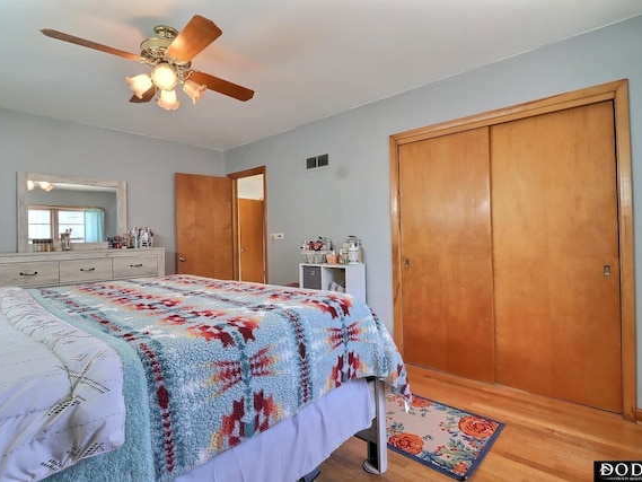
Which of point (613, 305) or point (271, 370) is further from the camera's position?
point (613, 305)

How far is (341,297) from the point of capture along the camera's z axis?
1.63 meters

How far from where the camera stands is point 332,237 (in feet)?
11.8

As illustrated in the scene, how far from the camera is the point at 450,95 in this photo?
278cm

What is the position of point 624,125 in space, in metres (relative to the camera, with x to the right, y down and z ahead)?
(1.84, -0.70, 2.09)

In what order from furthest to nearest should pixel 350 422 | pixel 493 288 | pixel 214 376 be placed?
1. pixel 493 288
2. pixel 350 422
3. pixel 214 376

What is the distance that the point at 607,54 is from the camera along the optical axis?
2156mm

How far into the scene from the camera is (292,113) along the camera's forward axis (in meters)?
3.50

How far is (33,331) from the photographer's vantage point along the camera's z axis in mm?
997

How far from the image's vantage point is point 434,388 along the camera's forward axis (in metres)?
2.62

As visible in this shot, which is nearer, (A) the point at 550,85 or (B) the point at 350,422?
(B) the point at 350,422

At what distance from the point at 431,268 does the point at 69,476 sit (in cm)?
271

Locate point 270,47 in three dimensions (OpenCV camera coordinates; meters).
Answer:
(-0.34, -1.30, 2.27)

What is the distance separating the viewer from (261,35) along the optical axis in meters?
2.13

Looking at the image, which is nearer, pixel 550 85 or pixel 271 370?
pixel 271 370

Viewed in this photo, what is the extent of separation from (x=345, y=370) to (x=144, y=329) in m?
0.82

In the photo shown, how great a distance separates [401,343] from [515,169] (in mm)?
1731

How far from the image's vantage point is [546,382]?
2429mm

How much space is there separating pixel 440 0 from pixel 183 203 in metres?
3.53

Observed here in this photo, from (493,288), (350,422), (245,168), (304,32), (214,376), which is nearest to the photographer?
(214,376)

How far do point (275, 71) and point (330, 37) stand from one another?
1.96ft

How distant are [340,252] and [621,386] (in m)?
2.26

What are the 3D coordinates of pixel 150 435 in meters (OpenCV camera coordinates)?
(-0.43, 0.49, 0.84)
